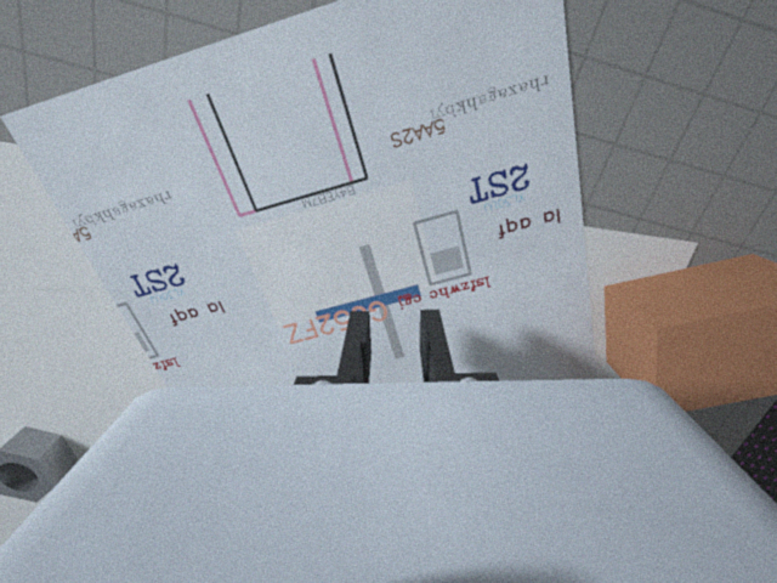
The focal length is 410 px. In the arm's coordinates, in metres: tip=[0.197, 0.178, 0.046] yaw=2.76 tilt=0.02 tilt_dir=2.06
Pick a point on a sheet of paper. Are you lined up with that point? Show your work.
Sheet of paper: at (335, 193)
Where the gripper would land: (393, 293)
Offset right in the image ~ -0.023 m
Offset up in the image ~ 0.046 m
Image right, in the arm's axes = (cos(yaw), sin(yaw)) = (cos(2.76), sin(2.76)) = (-0.928, 0.372)
Image up, in the arm's axes = (-sin(yaw), cos(yaw)) = (-0.372, -0.928)
Move = offset right * image right + offset up * image up = -0.023 * (-0.928, 0.372) + 0.046 * (-0.372, -0.928) = (0.004, -0.051) m
Target = tip + move = (0.197, 0.178) + (0.004, -0.051) = (0.201, 0.127) m
Length of the move = sqrt(0.004**2 + (-0.051)**2) = 0.051 m
Lined up (within 0.02 m)? 0.051 >= 0.02, so no
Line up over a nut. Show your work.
Nut: at (39, 458)
Where the gripper would land: (393, 293)
Offset right in the image ~ -0.178 m
Offset up in the image ~ -0.077 m
Image right, in the arm's axes = (cos(yaw), sin(yaw)) = (cos(2.76), sin(2.76)) = (-0.928, 0.372)
Image up, in the arm's axes = (-sin(yaw), cos(yaw)) = (-0.372, -0.928)
Move = offset right * image right + offset up * image up = -0.178 * (-0.928, 0.372) + (-0.077) * (-0.372, -0.928) = (0.194, 0.005) m
Target = tip + move = (0.197, 0.178) + (0.194, 0.005) = (0.391, 0.183) m
Length of the move = sqrt(0.194**2 + 0.005**2) = 0.194 m
Already lined up (within 0.02 m)? 0.194 >= 0.02, so no
